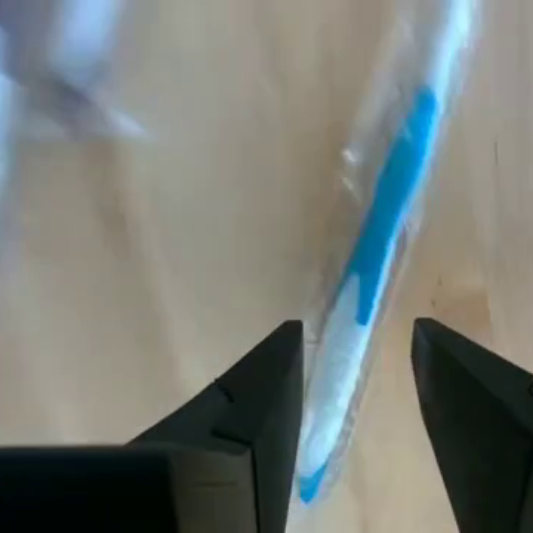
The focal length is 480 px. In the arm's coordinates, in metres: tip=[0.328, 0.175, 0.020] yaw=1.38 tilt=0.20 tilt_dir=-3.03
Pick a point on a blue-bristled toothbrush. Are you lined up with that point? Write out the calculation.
Blue-bristled toothbrush: pixel (351, 317)
Spot straight below the gripper: (365, 311)
Error right in the image ≈ -0.004 m
Error up in the image ≈ -0.002 m
Image right, in the arm's axes = (cos(yaw), sin(yaw)) = (cos(1.38), sin(1.38)) = (0.190, 0.982)
Image up, in the arm's axes = (-sin(yaw), cos(yaw)) = (-0.982, 0.190)
Move = error right × image right + error up × image up = -0.004 × (0.190, 0.982) + (-0.002) × (-0.982, 0.190) = (0.001, -0.004) m
Target = tip + move = (0.328, 0.175) + (0.001, -0.004) = (0.329, 0.171) m
Length of the move = √(0.001² + (-0.004)²) = 0.004 m
Lined up (within 0.02 m)? 0.004 < 0.02, so yes
